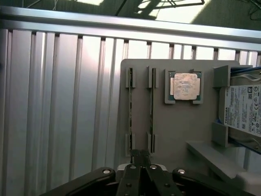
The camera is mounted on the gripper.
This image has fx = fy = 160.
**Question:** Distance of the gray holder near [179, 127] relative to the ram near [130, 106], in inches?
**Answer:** 3.6

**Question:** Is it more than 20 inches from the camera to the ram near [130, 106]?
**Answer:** no

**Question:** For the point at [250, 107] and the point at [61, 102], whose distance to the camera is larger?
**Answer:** point at [61, 102]

